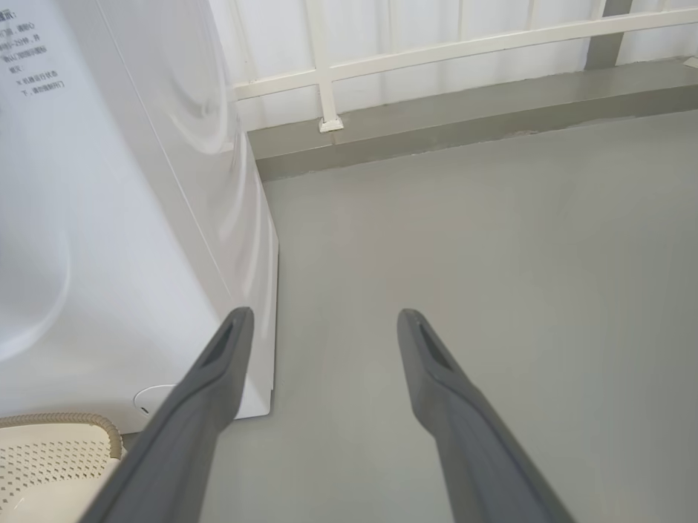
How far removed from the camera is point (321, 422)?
19.46 inches

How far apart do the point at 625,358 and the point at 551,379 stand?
11.2 cm

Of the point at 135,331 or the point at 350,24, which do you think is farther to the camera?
the point at 350,24

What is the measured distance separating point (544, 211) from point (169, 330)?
0.775 m

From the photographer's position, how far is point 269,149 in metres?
1.116

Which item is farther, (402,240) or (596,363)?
(402,240)

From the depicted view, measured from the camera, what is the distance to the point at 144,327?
348mm

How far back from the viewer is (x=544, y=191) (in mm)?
878

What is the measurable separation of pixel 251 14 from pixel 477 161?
0.729 meters

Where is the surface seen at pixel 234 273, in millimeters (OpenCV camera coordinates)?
(-145, 15, 443)

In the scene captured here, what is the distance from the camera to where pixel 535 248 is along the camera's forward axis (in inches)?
28.81

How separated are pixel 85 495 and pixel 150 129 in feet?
1.633

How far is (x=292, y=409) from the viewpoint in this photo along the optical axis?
51.5 cm

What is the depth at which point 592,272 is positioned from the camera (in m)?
0.665

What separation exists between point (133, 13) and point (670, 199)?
98.0 centimetres

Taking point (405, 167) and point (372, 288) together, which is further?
point (405, 167)

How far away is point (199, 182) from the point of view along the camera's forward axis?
14.68 inches

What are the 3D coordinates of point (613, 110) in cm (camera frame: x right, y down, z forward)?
(73.3, -42.1, 110.0)

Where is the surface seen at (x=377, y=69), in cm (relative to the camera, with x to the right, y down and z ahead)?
(7.6, -55.0, 109.7)

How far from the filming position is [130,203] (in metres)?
0.268

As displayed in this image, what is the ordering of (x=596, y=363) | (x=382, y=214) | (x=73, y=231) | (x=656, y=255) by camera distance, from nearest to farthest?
(x=73, y=231) < (x=596, y=363) < (x=656, y=255) < (x=382, y=214)

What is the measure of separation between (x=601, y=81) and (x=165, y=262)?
4.486 ft

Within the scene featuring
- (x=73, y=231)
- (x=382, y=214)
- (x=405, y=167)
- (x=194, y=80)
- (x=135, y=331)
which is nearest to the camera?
(x=73, y=231)
